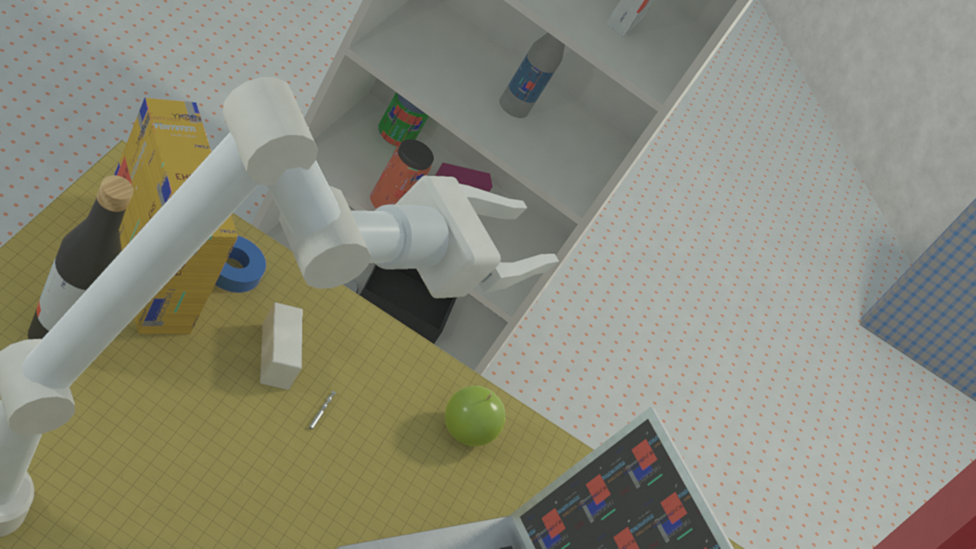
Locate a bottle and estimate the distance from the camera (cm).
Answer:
(83,255), 142.0 cm

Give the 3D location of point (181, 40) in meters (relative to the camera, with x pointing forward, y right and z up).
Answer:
(3.383, -0.694, 0.529)

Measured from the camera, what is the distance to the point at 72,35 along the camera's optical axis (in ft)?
10.612

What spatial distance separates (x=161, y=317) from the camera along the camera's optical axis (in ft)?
5.176

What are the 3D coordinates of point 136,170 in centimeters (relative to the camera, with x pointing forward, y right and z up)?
(160.4, -37.7, 11.2)

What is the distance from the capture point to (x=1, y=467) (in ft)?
4.272

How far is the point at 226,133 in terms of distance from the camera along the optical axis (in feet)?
10.648

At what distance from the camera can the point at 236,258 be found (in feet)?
5.641

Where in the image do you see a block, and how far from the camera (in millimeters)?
(281,346), 1609 millimeters

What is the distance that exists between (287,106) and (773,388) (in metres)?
2.566

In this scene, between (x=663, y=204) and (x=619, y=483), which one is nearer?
(x=619, y=483)

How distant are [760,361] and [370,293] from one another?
103.8cm

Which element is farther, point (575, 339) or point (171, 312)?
point (575, 339)

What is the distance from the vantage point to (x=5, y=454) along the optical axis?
4.229 feet

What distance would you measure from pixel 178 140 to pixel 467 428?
0.441 m

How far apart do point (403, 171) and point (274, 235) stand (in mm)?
446

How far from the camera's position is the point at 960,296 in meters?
3.678

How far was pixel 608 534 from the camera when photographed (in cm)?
155.8

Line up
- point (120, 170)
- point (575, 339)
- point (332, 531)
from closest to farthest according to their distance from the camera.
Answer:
point (332, 531) → point (120, 170) → point (575, 339)
